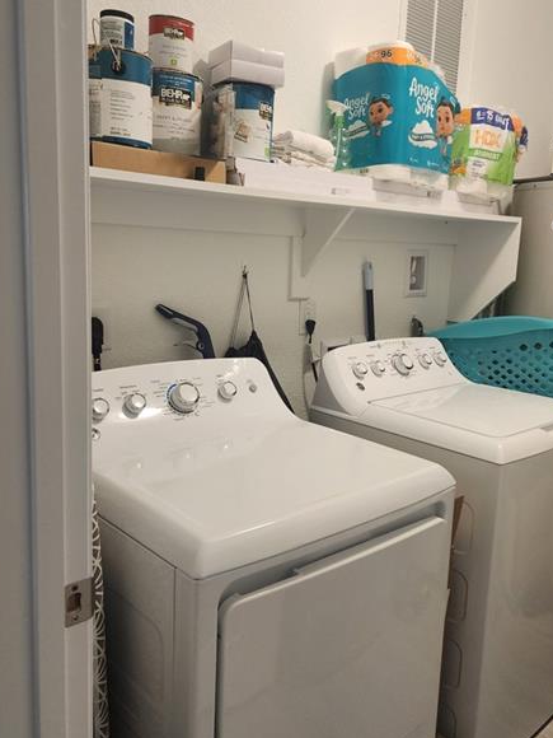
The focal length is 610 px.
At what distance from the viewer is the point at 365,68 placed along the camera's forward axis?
184 centimetres

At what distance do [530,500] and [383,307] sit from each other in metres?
1.04

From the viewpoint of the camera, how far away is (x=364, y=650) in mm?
1145

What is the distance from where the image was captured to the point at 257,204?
1.86 metres

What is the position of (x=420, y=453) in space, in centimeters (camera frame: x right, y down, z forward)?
(38, 23, 162)

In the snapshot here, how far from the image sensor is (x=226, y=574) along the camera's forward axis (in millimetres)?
935

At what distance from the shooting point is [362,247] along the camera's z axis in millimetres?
2231

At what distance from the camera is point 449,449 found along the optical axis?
154cm

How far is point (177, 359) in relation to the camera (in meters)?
1.79

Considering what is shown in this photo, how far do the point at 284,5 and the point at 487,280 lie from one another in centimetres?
130

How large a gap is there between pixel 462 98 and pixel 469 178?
587mm

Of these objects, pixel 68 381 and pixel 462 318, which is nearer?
pixel 68 381

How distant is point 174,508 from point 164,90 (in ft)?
3.19

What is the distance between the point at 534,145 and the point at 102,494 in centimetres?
275

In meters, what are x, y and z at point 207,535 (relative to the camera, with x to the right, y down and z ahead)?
(-0.11, 0.26, 0.94)

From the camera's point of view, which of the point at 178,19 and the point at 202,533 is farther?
the point at 178,19

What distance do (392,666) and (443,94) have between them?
165 centimetres

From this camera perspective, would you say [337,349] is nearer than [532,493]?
No

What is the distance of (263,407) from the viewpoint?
63.7 inches

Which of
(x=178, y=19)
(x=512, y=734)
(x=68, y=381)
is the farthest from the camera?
(x=512, y=734)

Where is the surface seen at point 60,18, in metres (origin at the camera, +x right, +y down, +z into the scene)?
(-0.22, -0.35, 0.60)

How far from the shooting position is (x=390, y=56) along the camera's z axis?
1.79 m

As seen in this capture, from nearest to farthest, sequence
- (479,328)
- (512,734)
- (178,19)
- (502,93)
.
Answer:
1. (178,19)
2. (512,734)
3. (479,328)
4. (502,93)
